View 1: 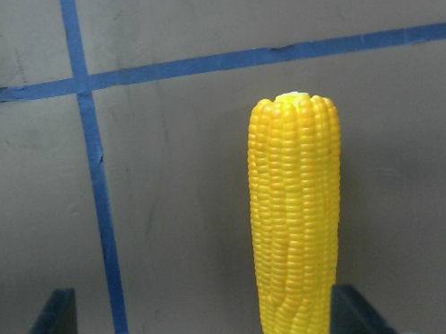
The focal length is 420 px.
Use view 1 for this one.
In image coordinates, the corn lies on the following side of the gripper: right.
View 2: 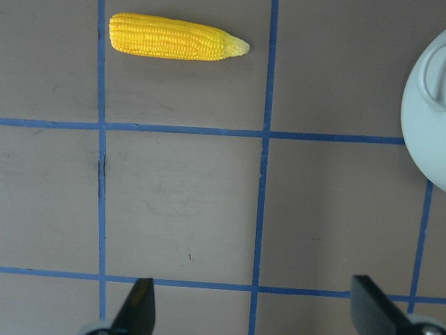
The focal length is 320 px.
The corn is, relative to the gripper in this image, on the left.
